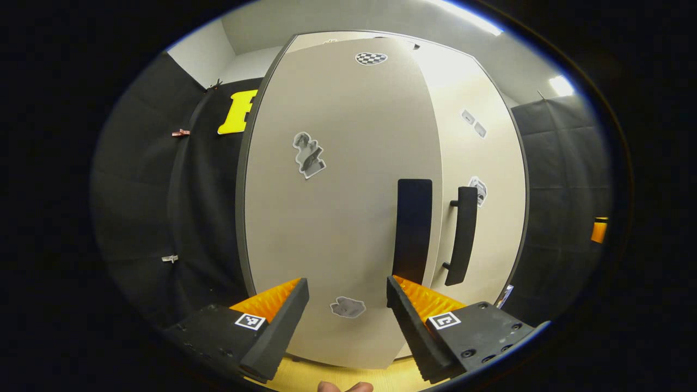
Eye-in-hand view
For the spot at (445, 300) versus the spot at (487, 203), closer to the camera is the spot at (445, 300).
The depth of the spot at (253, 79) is 67 cm.
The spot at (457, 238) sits 16 cm from the camera.
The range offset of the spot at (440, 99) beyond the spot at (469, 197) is 5 cm.
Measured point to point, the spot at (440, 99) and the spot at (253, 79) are 104 cm apart.
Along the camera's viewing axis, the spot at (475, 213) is 16 cm out.
